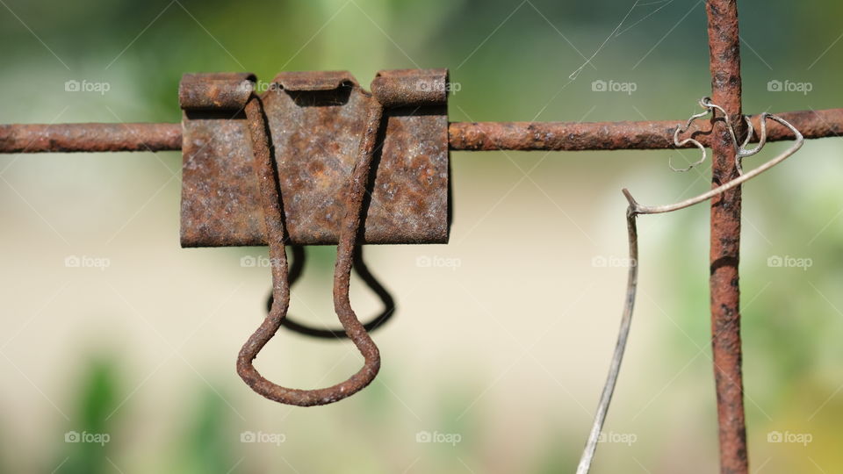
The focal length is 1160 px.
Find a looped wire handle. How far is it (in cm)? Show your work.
Pixel: (282, 266)
Edges: (258, 97), (308, 405)
Size in the image = √((308 - 258)² + (405 - 97)²) = 312 px
Real size ≈ 2.5 cm
Depth = focal length × real size / size in the image = 1160 × 2.5 / 312 = 9.3 cm
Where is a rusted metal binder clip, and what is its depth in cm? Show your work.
Pixel: (313, 183)
Edges: (242, 377), (353, 77)
Size in the image = √((353 - 242)² + (377 - 77)²) = 320 px
Real size ≈ 2.7 cm
Depth = focal length × real size / size in the image = 1160 × 2.7 / 320 = 9.8 cm
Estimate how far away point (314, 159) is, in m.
0.097
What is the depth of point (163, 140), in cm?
9.8
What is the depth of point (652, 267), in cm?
12.7
